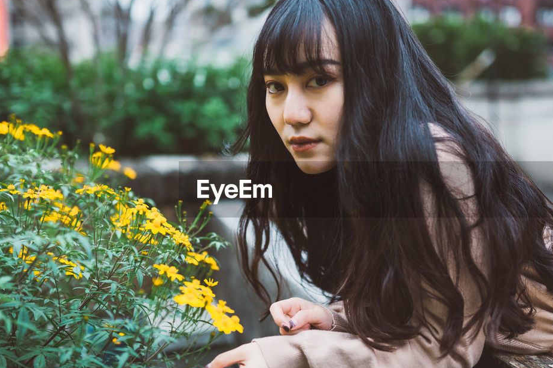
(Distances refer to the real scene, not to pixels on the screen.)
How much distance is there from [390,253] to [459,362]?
30cm

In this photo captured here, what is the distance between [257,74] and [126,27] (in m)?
4.29

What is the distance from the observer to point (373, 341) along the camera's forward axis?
3.93ft

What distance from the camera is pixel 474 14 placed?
1657cm

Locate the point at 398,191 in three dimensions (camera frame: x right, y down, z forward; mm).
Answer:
(258, 16, 1206)

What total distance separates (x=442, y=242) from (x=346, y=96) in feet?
1.26

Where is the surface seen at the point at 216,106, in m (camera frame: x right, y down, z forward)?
(-0.47, -0.61, 4.58)

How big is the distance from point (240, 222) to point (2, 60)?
307 centimetres

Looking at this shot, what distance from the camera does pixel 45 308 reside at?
3.85ft

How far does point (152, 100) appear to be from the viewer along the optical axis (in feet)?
15.2

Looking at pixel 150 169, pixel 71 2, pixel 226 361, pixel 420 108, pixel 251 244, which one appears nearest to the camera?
pixel 226 361

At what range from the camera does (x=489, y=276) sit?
1.22 metres

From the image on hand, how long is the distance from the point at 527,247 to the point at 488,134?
0.29 meters

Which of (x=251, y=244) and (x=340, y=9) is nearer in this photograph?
(x=340, y=9)

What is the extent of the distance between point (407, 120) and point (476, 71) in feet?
42.8

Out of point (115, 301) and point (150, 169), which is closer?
point (115, 301)

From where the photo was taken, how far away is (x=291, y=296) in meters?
2.00

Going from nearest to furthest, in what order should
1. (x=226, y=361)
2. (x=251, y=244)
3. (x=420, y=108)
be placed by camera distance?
(x=226, y=361)
(x=420, y=108)
(x=251, y=244)

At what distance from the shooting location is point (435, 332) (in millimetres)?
1217

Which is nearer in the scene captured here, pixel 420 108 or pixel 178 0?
pixel 420 108

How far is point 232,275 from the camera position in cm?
306

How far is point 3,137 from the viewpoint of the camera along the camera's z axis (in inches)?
85.3

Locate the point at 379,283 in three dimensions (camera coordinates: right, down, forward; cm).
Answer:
(22, 22, 123)
